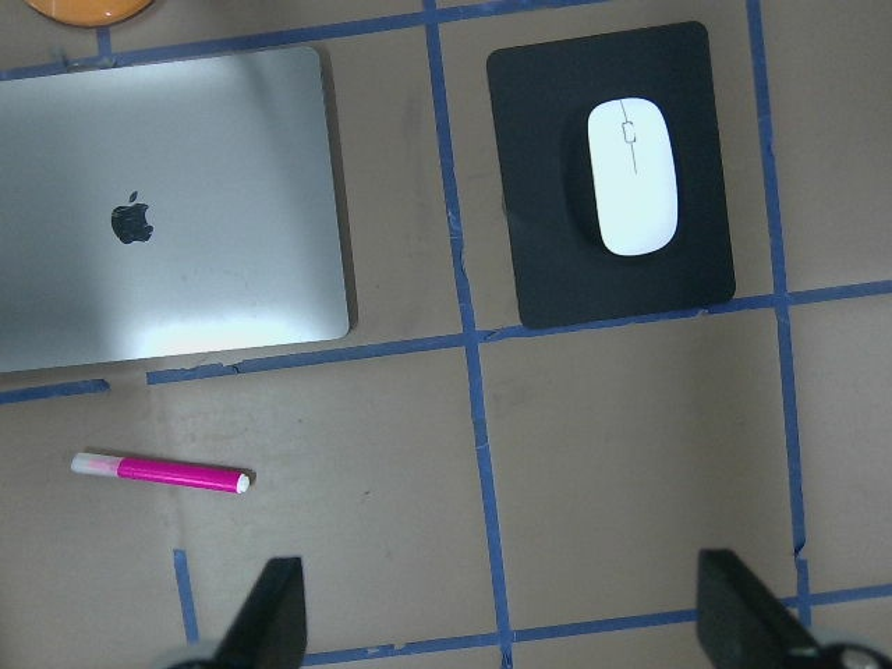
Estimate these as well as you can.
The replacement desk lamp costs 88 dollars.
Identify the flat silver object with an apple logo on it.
It is a closed Apple laptop.
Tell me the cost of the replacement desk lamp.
The replacement desk lamp costs 88 dollars.
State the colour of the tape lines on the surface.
Blue
Compute the left/right, up/down and forward/back components of the move to the notebook seen at (169, 209), in the hand frame. In m, please. Roughly is fine.
0.22 metres left; 0.11 metres up; 0.34 metres forward
How much more forward travel do the fingers need to be level with the mouse seen at (632, 177) (m)? Roughly is fine.
approximately 0.32 metres
sideways and vertical correction to aim the gripper at the mouse seen at (632, 177) (m)? Roughly is fine.
0.12 metres right; 0.14 metres up
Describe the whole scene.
A closed silver laptop, a pink marker and a white computer mouse on a black pad lie on a tan surface marked with a grid of blue tape. Part of a round orange object shows at the top left. Two dark, blurry gripper fingers appear at the bottom edge.
Is the pen seen at (159, 473) less than 0.52 metres from the gripper's fingertips?
yep
